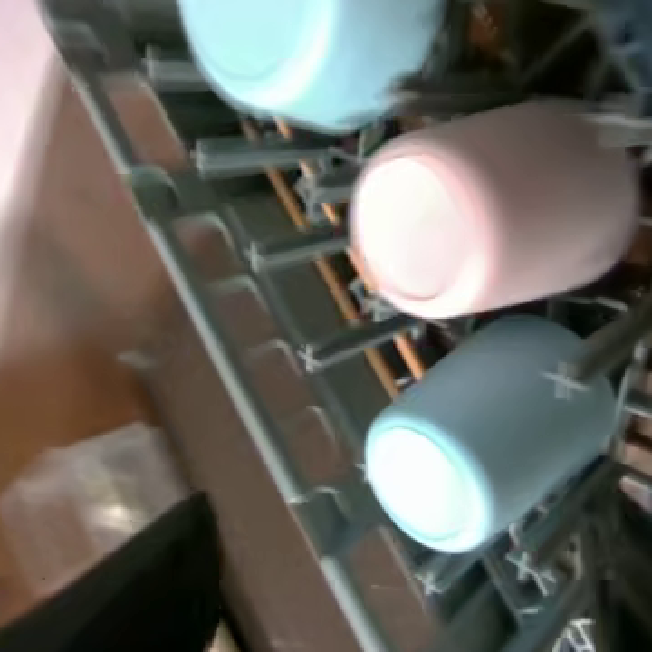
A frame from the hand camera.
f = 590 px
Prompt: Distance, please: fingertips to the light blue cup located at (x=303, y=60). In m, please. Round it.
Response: 0.18 meters

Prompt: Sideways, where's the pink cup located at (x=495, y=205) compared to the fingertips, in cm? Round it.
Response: right by 3 centimeters

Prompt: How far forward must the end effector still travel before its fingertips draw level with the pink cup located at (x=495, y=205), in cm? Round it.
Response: 9 centimeters

